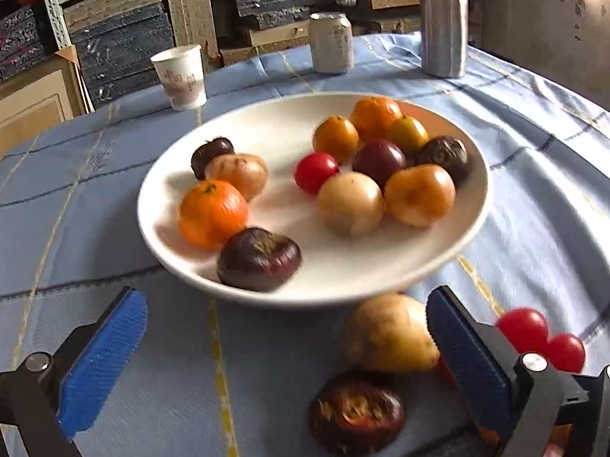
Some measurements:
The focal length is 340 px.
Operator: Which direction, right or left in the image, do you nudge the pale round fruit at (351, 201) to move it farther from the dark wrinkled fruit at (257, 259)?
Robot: right
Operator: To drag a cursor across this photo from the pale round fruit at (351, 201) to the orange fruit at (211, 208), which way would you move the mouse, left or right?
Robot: left
